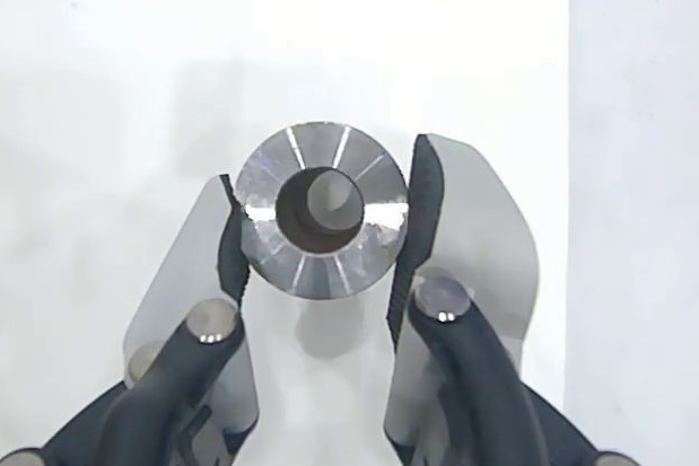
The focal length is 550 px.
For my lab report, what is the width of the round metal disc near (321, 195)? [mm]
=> 32
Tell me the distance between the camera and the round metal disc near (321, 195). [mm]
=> 112
